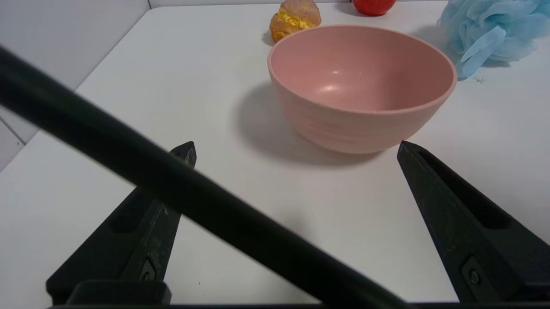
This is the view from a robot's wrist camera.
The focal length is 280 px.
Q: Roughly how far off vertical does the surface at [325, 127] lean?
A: approximately 13 degrees
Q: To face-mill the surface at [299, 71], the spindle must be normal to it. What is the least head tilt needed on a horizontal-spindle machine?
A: approximately 19 degrees
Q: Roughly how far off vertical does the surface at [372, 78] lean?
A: approximately 31 degrees
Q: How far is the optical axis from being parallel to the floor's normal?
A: approximately 44 degrees
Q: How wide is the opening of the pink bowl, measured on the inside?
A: approximately 13.8 centimeters
